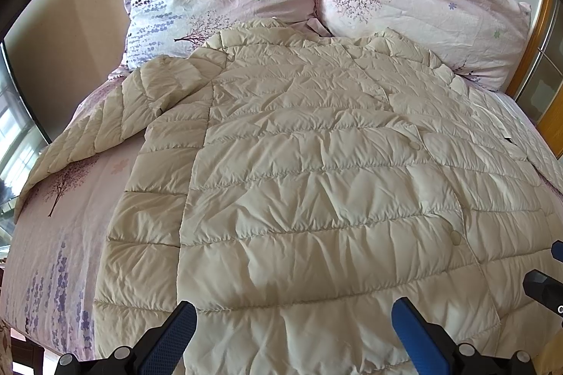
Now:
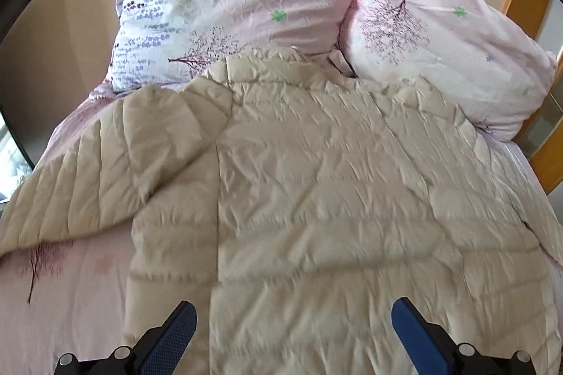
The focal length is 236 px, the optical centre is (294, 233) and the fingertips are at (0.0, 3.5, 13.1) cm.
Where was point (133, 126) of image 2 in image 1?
[149, 78]
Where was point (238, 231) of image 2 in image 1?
[222, 120]
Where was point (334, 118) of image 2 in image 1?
[307, 61]
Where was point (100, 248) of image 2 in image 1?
[118, 157]
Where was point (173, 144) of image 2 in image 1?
[179, 84]
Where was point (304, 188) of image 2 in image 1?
[275, 95]
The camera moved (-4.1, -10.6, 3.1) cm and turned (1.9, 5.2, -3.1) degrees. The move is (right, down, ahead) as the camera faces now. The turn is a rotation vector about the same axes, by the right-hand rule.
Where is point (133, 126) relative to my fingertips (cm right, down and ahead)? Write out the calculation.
Match in image 1: (149, 78)
Lens distortion: too large to triangulate
Depth by eye ≈ 18.1 cm
Right of the camera ≈ -16.5 cm
Down from the camera ≈ -10.9 cm
From the fingertips = (right, down, depth) - fingertips = (-16.5, -10.9, 18.1) - (0.0, 3.5, 13.1) = (-16.5, -14.4, 5.0) cm
If I closed now, would that point be between the fingertips? no
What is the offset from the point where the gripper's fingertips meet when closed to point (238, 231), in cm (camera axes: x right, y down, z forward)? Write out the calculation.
Match in image 1: (222, 120)
Lens distortion: too large to triangulate
Depth by eye ≈ 16.6 cm
Right of the camera ≈ -4.1 cm
Down from the camera ≈ -0.1 cm
From the fingertips = (right, down, depth) - fingertips = (-4.1, -0.1, 16.6) - (0.0, 3.5, 13.1) = (-4.1, -3.6, 3.5) cm
If I closed now, would that point be between the fingertips? no
